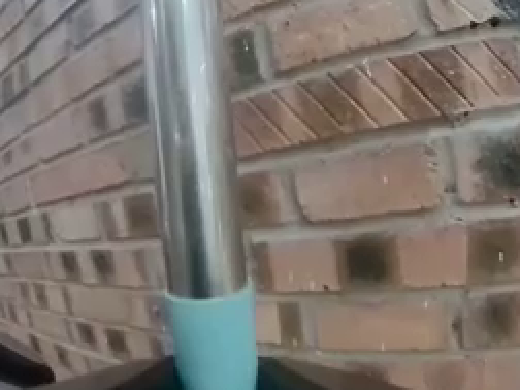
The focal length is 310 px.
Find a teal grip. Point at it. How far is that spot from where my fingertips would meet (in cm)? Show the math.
Where the fingertips would meet: pixel (204, 355), depth ≈ 10.7 cm
Teal grip: pixel (215, 351), depth ≈ 8.5 cm
Forward = object depth - fingertip depth = 8.5 - 10.7 = -2.2 cm
Right of the fingertips ≈ 0.5 cm
Down from the fingertips ≈ -1.2 cm
Distance = sqrt(forward^2 + right^2 + down^2) = sqrt((-2.2)^2 + 0.5^2 + (-1.2)^2) = 2.6 cm
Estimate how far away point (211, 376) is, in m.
0.086
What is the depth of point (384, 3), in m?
0.191
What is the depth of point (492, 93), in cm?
16.9
